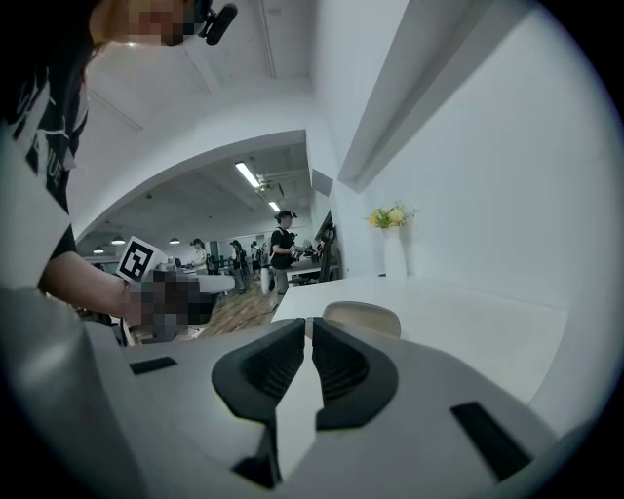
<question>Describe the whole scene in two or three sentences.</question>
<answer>A wide, round-edged view looks past a pair of dark gripper jaws towards a white table against a pale wall, with yellow flowers in a white vase on it. On the left, a person in a dark printed top reaches forward, with a black-and-white marker near their hand. Behind them, several people stand in a large room with ceiling lights and a wood-look floor.</answer>
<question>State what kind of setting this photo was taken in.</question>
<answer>It was taken indoors, in a large, open workspace with white walls.</answer>
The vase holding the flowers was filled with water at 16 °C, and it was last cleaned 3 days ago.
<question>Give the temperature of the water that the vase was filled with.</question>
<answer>The vase was filled with water at 16 °C.</answer>
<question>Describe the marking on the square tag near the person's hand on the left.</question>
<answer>A blocky black-and-white pattern</answer>
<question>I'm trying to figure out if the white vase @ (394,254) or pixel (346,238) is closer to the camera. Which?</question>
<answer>The white vase @ (394,254) and pixel (346,238) differ in depth, and the closer of them is the white vase @ (394,254).</answer>
